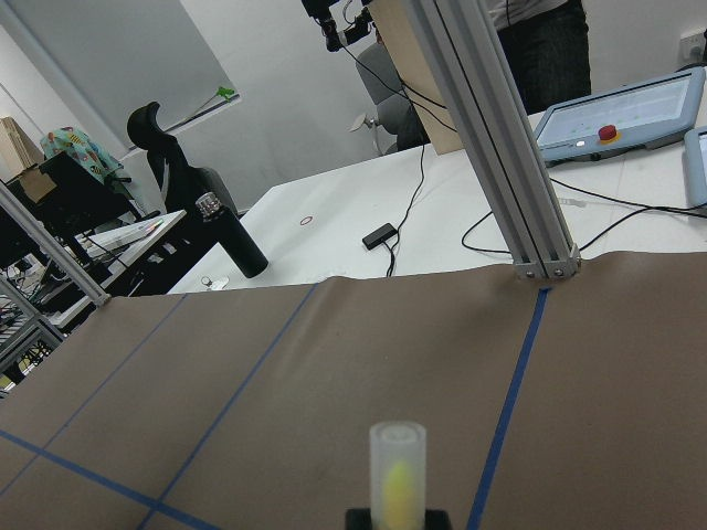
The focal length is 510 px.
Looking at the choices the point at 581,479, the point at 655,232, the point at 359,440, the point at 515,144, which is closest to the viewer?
the point at 581,479

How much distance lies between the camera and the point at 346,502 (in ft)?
1.605

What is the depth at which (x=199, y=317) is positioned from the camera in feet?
3.273

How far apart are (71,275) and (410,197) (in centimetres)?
88.3

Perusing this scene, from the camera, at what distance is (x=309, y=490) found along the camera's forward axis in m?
0.522

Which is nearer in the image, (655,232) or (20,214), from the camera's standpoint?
(655,232)

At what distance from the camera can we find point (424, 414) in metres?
0.526

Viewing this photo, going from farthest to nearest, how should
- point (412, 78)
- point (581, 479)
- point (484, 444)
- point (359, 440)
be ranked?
point (412, 78) > point (359, 440) > point (484, 444) > point (581, 479)

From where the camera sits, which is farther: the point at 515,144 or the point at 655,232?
the point at 655,232

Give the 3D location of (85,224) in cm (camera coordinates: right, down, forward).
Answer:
(-103.6, -14.9, 196.8)

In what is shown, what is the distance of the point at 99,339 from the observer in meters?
1.177

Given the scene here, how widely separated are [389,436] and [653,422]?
35.0 centimetres

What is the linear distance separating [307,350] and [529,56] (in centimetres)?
106.2

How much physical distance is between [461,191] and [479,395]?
66.4cm

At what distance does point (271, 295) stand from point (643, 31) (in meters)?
2.023

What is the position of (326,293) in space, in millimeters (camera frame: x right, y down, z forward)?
(-44, 48, 822)

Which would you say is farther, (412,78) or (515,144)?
(412,78)

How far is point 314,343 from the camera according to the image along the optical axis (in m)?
0.729

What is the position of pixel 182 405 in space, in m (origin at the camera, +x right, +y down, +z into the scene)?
(-0.260, 0.217, 0.775)

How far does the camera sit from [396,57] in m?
1.191

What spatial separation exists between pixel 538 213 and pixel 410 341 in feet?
0.702

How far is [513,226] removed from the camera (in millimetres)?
563

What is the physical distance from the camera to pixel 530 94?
132.5 centimetres
